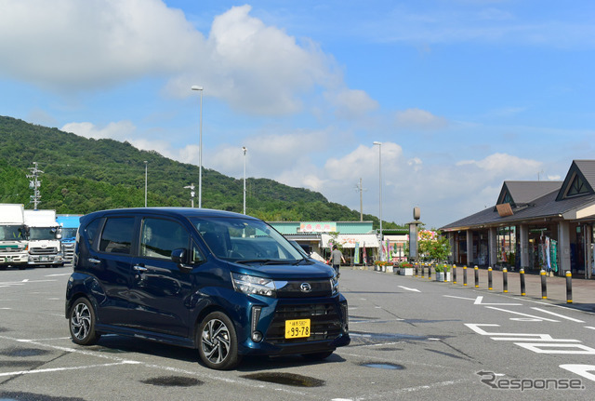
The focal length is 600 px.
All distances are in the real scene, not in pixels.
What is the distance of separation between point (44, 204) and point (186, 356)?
75.5 m

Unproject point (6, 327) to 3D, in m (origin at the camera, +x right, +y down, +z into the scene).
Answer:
(-4.90, 2.14, 10.12)

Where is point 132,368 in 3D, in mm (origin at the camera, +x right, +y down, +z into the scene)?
(-1862, 1899, 6801)

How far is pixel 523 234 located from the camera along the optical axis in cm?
3750

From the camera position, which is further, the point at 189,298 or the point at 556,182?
the point at 556,182

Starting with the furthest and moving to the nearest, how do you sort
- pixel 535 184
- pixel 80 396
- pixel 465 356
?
pixel 535 184 → pixel 465 356 → pixel 80 396

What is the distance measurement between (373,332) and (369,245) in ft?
171

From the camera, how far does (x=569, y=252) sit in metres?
31.5

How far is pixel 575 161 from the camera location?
34031mm

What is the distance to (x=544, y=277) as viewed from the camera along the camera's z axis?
720 inches

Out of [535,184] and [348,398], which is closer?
[348,398]

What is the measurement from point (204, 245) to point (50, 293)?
41.4 ft

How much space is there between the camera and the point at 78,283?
8484 millimetres

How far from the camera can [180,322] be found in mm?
7039

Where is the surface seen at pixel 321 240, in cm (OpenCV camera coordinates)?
(249, 420, 6334)

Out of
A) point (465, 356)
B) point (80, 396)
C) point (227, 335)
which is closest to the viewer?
point (80, 396)

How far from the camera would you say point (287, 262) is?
7.27 meters

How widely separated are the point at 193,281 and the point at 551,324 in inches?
318

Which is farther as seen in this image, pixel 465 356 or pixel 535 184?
pixel 535 184

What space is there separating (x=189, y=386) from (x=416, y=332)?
5322 millimetres

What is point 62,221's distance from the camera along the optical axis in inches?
1829

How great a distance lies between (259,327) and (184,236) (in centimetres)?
164

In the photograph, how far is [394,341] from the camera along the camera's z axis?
9.09 metres
